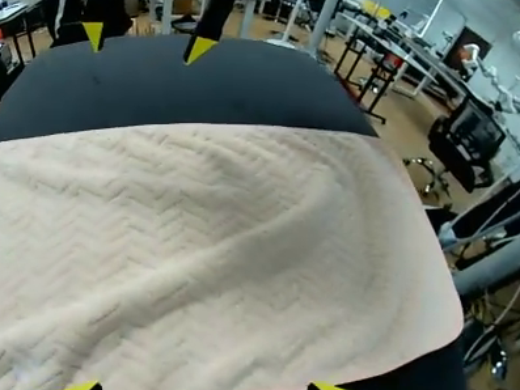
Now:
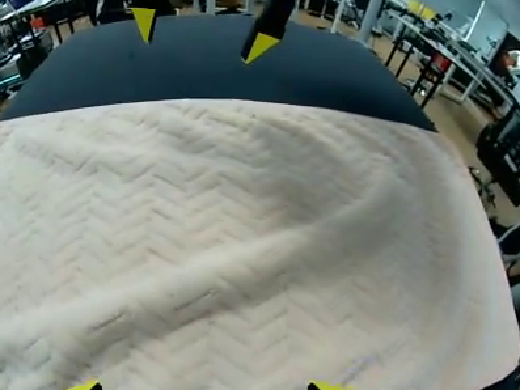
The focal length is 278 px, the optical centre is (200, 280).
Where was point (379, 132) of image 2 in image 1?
[319, 144]
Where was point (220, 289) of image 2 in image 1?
[190, 285]
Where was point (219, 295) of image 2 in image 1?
[189, 289]
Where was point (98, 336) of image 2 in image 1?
[94, 331]
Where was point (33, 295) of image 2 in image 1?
[33, 302]
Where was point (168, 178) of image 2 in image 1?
[139, 198]
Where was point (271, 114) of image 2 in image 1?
[223, 136]
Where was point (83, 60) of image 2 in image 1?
[52, 85]
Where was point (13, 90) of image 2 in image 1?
out of view
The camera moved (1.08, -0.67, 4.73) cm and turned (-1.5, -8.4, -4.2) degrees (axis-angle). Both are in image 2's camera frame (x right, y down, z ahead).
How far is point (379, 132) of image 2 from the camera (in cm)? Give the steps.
In image 1: (319, 144)
Lens distortion: too large to triangulate
Depth ≈ 24.5 cm
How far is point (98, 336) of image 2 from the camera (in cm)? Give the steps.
In image 1: (94, 331)
Lens distortion: too large to triangulate
Depth ≈ 16.6 cm
